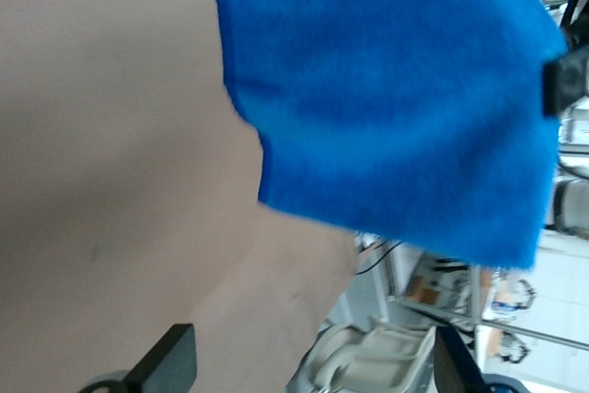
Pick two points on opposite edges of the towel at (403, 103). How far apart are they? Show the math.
True size: about 12.5 cm
Edges: (233, 103), (541, 103)
Size in pixels = 541 - 233 = 308 px
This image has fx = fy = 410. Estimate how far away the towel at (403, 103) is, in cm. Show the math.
Depth = focal length * true size / size in pixels = 410 * 12.5 / 308 = 16.6 cm
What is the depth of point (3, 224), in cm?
40.7
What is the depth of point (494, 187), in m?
0.169
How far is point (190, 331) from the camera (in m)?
0.147
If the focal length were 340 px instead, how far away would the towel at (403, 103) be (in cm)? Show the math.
Depth = focal length * true size / size in pixels = 340 * 12.5 / 308 = 13.8 cm
